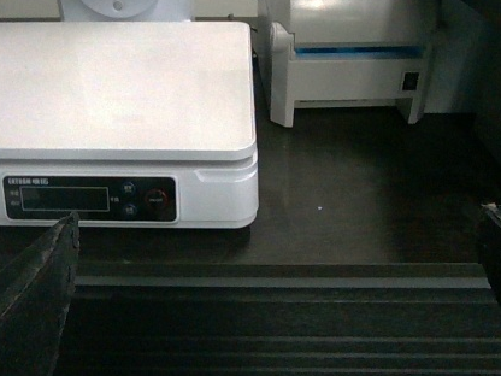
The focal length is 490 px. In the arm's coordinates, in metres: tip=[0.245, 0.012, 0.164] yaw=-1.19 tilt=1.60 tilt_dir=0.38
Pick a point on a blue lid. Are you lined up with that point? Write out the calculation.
Blue lid: at (349, 33)
Where the gripper would land if it went straight down: below the image
Gap right in the image ≈ 0.112 m
Gap up in the image ≈ 0.397 m
Image right, in the arm's axes = (cos(yaw), sin(yaw)) = (cos(-1.19), sin(-1.19)) = (0.372, -0.928)
Image up, in the arm's axes = (-sin(yaw), cos(yaw)) = (0.928, 0.372)
Move = gap right × image right + gap up × image up = 0.112 × (0.372, -0.928) + 0.397 × (0.928, 0.372) = (0.410, 0.044) m
Target = tip + move = (0.245, 0.012) + (0.410, 0.044) = (0.655, 0.056) m
Length of the move = √(0.410² + 0.044²) = 0.412 m
Lined up (within 0.02 m)? 0.412 ≥ 0.02, so no
